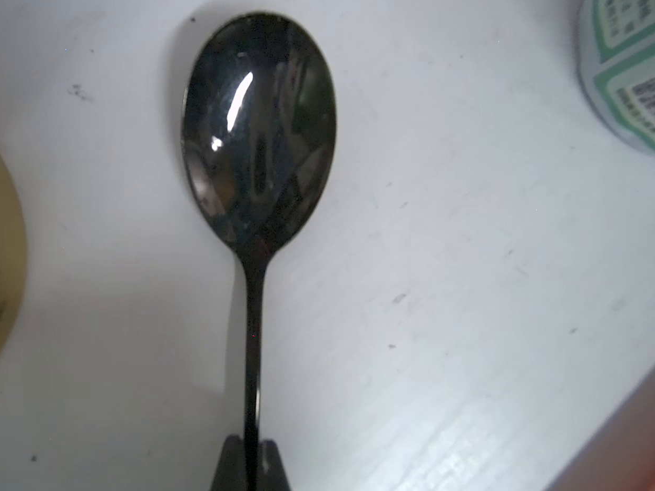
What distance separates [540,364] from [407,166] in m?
0.06

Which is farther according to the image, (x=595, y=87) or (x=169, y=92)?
(x=595, y=87)

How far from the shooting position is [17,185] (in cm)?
8.2

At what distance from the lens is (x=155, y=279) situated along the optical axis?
9.0cm

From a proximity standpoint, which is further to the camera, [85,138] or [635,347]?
[635,347]

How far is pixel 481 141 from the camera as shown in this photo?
0.11m

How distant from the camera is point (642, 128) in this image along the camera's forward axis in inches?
4.44

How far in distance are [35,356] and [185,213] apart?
0.181ft

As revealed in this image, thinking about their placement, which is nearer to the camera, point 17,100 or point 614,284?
point 17,100

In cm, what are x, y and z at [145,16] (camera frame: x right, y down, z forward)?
(-5.1, -6.0, 9.2)

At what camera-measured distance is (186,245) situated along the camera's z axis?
92 mm

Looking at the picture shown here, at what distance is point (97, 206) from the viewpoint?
0.09 m

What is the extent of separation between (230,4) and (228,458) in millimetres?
112

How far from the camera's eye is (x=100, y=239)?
0.09 m

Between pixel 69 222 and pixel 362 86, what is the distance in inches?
3.48

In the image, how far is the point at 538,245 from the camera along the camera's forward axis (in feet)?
0.37

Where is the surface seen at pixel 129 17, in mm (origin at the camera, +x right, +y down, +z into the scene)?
(-55, -60, 91)

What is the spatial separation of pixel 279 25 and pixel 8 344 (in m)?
0.11

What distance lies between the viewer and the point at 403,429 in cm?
10.3

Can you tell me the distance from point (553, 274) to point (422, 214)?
3.9cm

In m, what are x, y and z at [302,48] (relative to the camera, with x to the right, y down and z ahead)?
(-0.007, -0.046, 0.090)
